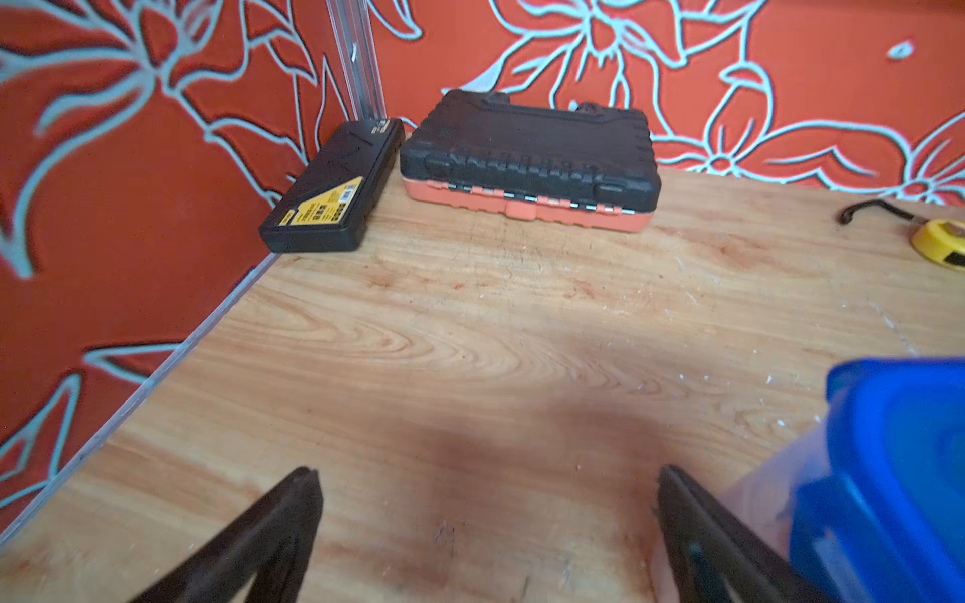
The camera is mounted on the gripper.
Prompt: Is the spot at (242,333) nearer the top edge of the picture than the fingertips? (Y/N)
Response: Y

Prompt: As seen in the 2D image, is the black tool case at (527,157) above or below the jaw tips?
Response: above

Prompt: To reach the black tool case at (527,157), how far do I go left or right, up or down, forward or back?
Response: right by 4.0 centimetres, then up by 4.7 centimetres, then forward by 30.0 centimetres

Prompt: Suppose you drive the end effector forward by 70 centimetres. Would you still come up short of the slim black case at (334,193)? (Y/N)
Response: N

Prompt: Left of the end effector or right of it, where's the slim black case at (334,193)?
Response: left

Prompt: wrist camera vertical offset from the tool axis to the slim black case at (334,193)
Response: up by 1.5 centimetres

